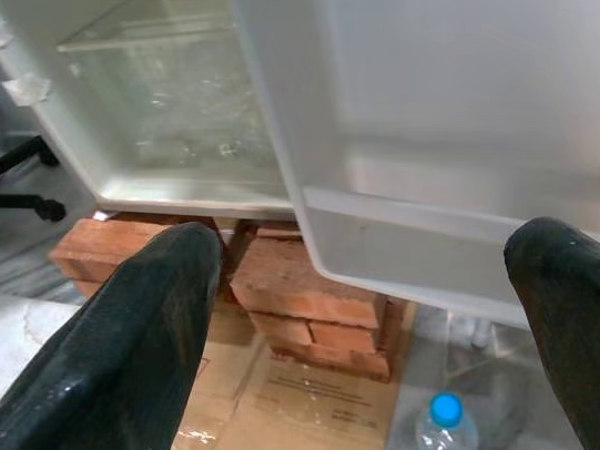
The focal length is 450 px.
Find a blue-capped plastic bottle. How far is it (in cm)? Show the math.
Location: (446, 431)
Endpoints: (416, 437), (477, 437)
Span in the image = 477 - 416 = 61 px
Actual span ~ 6.7 cm
Distance = focal length * actual span / span in the image = 450 * 6.7 / 61 = 49.4 cm
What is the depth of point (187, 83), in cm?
65.6
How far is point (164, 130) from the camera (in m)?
0.742
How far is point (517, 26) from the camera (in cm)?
31.9
